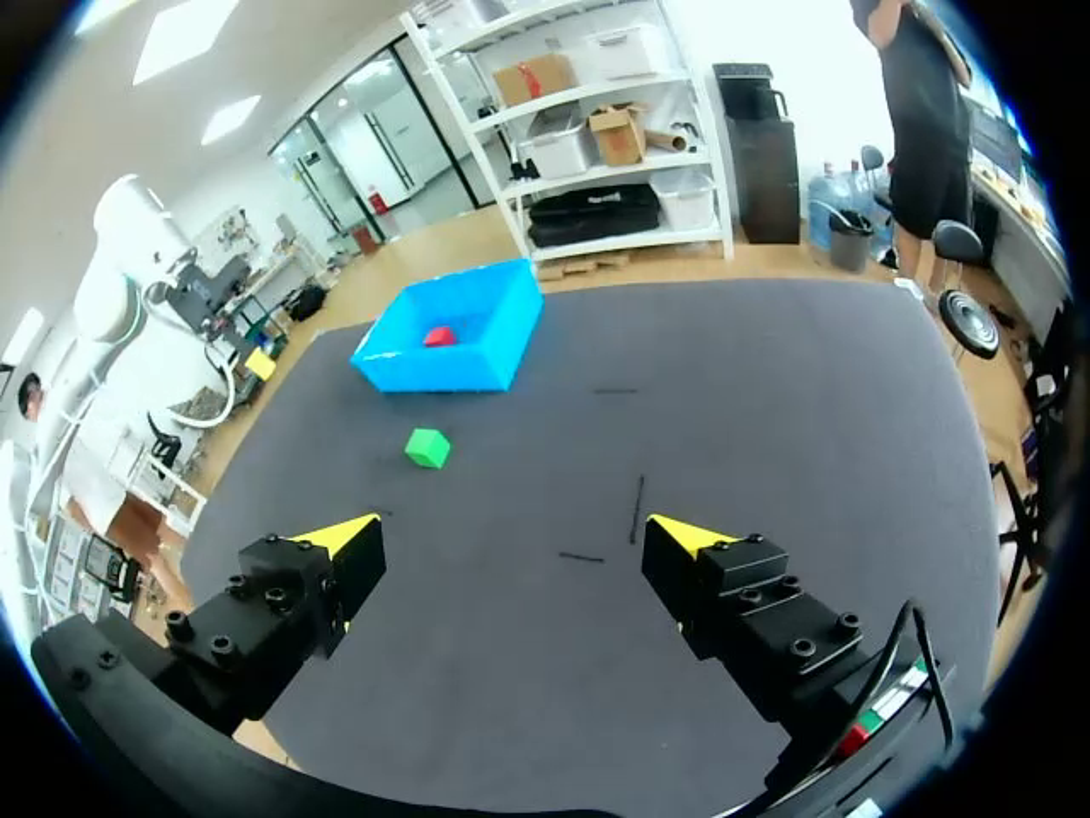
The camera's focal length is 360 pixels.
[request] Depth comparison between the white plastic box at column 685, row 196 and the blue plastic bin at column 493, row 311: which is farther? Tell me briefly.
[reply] The white plastic box is the farther one.
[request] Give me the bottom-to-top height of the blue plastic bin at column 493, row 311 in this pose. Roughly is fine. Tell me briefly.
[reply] I'd say 73mm.
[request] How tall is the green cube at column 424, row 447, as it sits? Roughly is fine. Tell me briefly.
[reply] It's 28mm tall.
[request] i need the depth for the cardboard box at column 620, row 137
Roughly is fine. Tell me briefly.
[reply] 1201mm or so.
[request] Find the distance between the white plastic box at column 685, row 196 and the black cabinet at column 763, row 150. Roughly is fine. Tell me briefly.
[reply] I'd say 501mm.
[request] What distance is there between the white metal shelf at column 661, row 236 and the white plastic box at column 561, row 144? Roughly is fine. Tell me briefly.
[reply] Just about 672mm.
